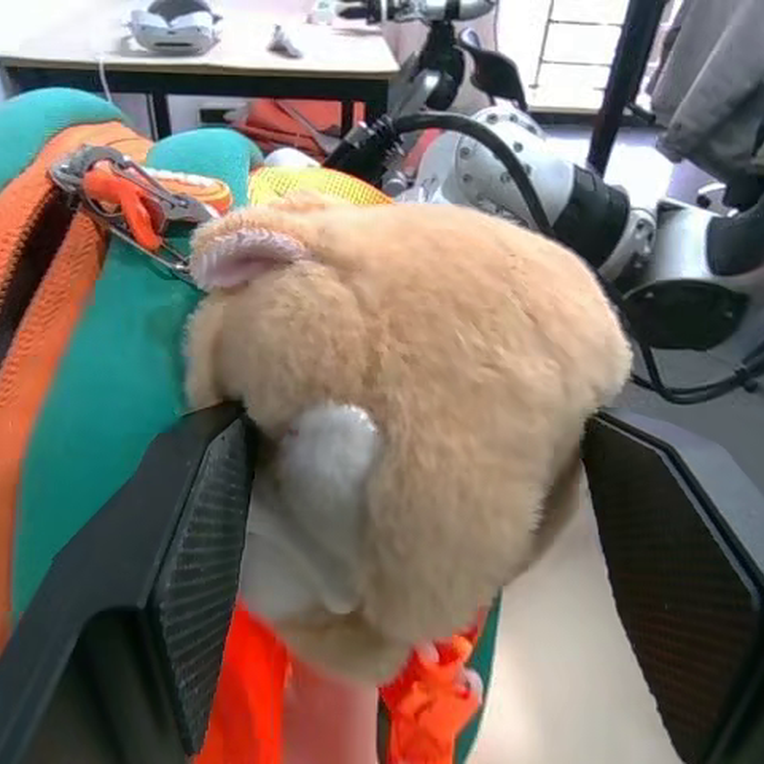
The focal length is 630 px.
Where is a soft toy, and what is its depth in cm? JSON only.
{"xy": [408, 414], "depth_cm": 8.7}
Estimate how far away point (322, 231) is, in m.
0.098
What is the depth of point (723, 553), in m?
0.065
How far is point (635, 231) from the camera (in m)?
0.337
